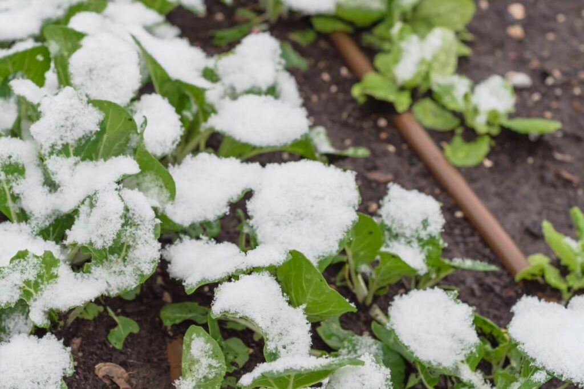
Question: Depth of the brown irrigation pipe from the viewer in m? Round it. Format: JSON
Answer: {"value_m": 1.11}

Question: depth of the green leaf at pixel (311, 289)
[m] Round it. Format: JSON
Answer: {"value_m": 0.80}

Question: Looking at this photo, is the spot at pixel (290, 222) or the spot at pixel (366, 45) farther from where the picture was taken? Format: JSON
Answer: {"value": "spot at pixel (366, 45)"}

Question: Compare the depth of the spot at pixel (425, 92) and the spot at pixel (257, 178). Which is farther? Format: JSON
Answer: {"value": "spot at pixel (425, 92)"}

